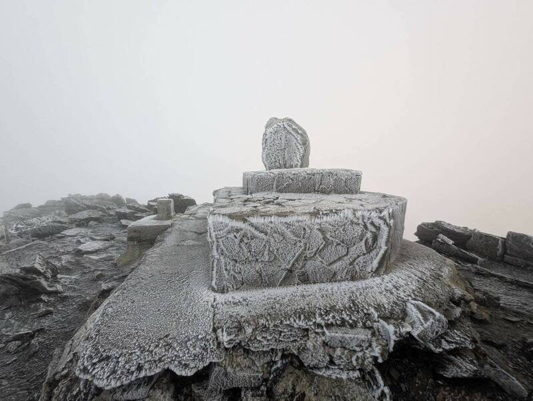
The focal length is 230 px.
Which sits in front relative to the camera, the stepped concrete platform at (262,317) or the dark rock at (444,230)? The stepped concrete platform
Which sits in front relative to the camera, pixel (336,189) or pixel (133,253)? Pixel (336,189)
Measure how far the dark rock at (444,230) and the stepped concrete platform at (262,317) are from each other. 2.07m
How much is the distance from pixel (336,189) to pixel (133,253)? 1.93m
For the log: distance between pixel (357,323) and pixel (287,254)? 0.38m
